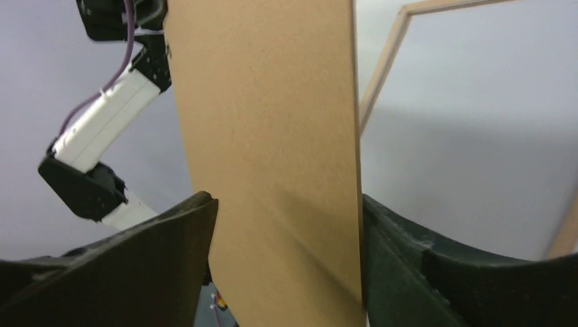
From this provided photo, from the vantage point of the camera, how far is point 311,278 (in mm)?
150

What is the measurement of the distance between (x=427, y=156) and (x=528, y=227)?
15.0cm

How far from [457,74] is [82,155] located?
0.582m

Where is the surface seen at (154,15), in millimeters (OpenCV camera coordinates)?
(-140, -156, 309)

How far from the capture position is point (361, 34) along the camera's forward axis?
2.044 ft

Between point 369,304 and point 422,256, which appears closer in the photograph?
point 422,256

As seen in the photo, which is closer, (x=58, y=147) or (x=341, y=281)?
(x=341, y=281)

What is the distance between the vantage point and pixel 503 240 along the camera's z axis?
1.082 ft

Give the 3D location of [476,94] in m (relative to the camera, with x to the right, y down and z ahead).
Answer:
(0.260, -0.094, 0.400)

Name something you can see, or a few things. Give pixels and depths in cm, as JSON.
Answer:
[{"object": "board", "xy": [272, 136], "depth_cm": 15.4}]

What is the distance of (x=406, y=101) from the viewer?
0.485m

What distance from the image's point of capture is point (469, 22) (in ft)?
1.436

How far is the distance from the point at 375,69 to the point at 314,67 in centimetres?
49.2

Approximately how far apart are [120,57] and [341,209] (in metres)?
0.757

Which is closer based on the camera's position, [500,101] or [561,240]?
[561,240]

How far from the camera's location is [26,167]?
67.9 centimetres

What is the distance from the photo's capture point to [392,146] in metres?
0.481

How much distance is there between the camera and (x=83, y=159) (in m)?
0.459
